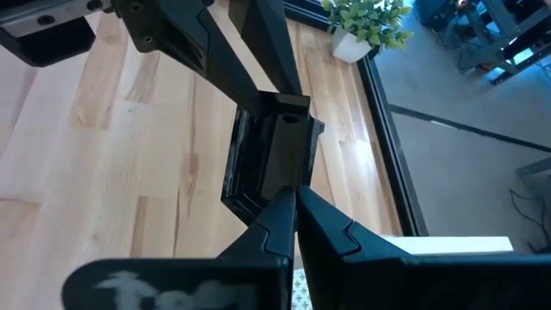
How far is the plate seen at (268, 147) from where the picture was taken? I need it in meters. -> 0.145
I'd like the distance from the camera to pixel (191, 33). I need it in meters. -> 0.118
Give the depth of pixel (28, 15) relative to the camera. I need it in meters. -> 0.114
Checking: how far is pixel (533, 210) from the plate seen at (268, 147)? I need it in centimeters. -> 305.4
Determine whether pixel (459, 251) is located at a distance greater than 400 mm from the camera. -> nope
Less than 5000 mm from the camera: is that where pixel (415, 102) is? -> yep
